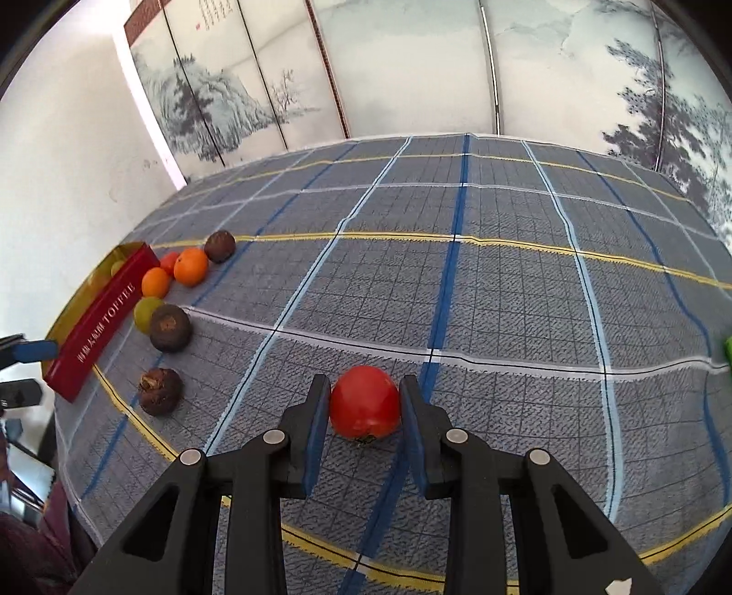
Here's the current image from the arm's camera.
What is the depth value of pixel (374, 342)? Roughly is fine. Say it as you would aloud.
Six inches.
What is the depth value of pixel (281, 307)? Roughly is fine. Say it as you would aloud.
Eight inches.
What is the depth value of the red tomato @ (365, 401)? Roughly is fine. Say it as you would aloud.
Four inches.
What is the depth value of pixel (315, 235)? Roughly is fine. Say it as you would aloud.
Ten inches.
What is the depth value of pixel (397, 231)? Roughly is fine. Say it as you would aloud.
Nine inches.
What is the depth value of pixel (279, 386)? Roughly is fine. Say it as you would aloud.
Six inches.
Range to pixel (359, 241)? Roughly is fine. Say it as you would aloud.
Nine inches.
